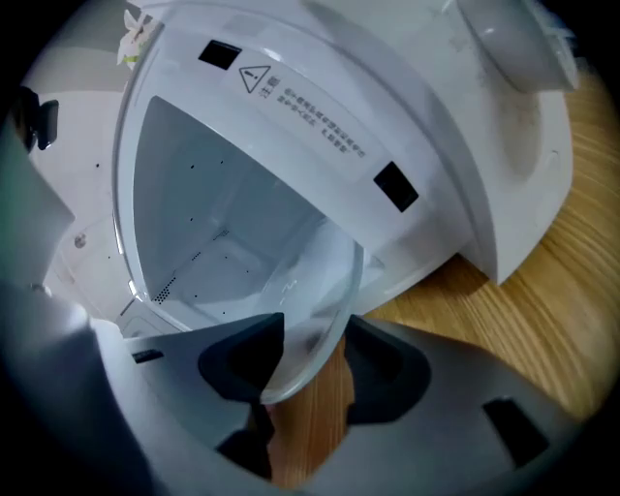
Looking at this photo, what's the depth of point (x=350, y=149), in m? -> 0.050
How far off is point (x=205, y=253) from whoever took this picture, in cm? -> 27.8
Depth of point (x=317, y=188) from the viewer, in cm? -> 5.9
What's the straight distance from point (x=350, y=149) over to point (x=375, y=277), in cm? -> 7.2
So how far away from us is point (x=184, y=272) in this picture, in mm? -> 219
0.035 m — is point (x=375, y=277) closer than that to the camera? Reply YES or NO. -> NO.
